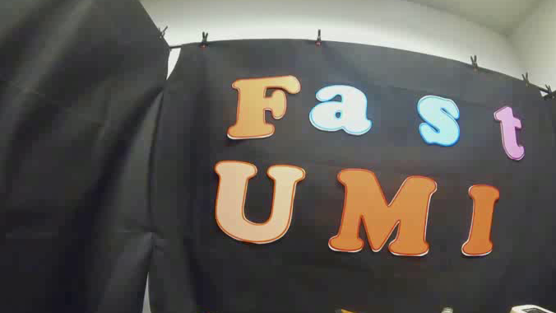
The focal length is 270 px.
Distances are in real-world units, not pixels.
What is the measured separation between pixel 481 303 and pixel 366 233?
0.597 metres

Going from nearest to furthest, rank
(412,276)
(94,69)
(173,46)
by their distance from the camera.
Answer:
(94,69) < (412,276) < (173,46)

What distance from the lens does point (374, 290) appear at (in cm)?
66.4

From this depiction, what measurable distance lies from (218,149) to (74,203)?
1.535ft

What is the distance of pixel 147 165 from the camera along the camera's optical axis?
0.750 metres

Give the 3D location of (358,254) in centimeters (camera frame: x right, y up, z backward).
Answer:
(23.7, -32.2, -69.5)

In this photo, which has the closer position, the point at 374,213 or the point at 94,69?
the point at 94,69

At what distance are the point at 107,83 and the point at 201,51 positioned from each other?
0.429m

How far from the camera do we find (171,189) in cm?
77.8

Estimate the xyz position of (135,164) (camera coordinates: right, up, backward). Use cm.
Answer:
(-42.9, -1.7, -71.0)

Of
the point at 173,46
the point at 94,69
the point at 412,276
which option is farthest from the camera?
the point at 173,46

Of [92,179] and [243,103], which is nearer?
[92,179]

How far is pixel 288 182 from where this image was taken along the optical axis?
75.6 centimetres

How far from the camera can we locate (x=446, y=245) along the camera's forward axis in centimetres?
67.2

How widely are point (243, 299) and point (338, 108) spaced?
0.741 m

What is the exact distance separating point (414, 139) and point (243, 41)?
0.723 meters

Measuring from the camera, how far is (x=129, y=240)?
2.177ft

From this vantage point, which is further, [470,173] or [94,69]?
[470,173]

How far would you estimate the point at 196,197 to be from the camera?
0.793 metres

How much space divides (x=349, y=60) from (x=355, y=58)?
0.030 metres

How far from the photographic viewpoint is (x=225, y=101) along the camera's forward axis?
0.846 meters

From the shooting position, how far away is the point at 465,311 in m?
0.592

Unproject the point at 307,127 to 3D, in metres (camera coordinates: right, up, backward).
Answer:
(0.089, 0.102, -0.797)
